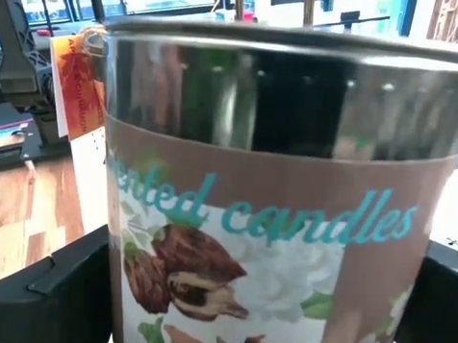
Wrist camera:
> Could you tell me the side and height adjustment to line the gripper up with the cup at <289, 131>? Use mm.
right: 0; up: 45
